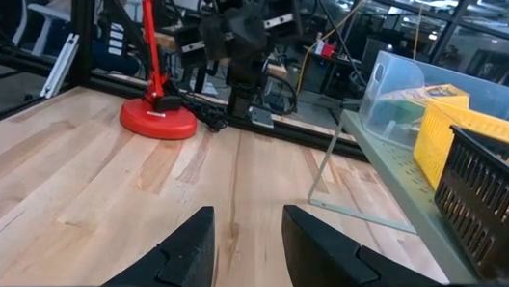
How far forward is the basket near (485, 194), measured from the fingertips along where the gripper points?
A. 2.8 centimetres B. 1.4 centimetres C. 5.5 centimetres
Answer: C. 5.5 centimetres
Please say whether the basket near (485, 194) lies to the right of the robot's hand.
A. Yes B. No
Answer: A. Yes
